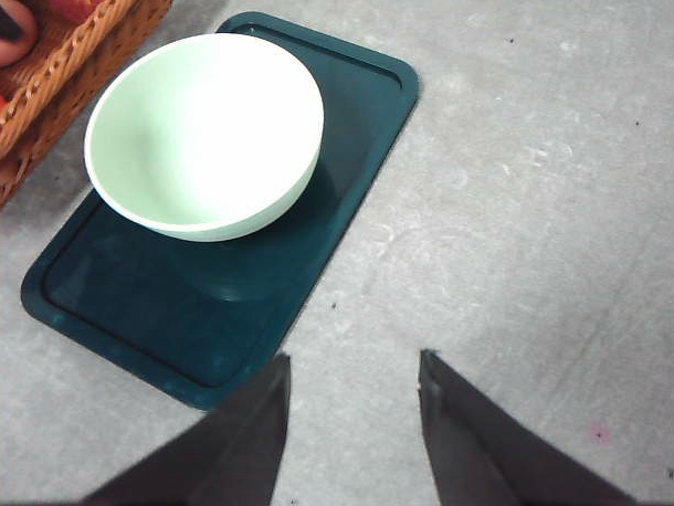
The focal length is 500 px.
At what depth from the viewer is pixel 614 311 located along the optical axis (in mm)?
284

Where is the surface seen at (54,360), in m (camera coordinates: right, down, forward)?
(-0.165, 0.063, 0.301)

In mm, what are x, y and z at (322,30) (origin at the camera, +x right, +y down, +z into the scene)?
(-11, -172, 386)

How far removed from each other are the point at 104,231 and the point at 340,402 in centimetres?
18.7

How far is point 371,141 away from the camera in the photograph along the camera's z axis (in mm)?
339

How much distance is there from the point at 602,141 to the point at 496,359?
16.7 cm

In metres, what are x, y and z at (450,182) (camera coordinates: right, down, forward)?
(0.074, -0.046, 0.325)

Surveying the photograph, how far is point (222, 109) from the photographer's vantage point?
331mm

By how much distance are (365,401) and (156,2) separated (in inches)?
12.84

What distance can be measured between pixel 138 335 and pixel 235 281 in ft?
0.21

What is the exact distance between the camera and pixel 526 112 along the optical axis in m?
0.34

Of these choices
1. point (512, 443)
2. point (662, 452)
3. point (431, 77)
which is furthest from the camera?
point (431, 77)

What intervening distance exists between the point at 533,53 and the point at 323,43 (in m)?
0.15

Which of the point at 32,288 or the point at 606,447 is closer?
the point at 606,447

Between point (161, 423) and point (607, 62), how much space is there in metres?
0.38

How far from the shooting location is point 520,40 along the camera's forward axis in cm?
36.7

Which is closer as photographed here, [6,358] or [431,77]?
[6,358]

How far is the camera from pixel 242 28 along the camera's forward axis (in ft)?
1.27

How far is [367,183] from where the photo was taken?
12.76 inches

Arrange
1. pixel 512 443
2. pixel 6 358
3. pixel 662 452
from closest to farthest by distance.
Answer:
1. pixel 512 443
2. pixel 662 452
3. pixel 6 358

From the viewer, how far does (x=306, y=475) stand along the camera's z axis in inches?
10.46

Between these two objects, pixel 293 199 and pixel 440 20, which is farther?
pixel 440 20

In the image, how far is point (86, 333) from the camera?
0.30 m
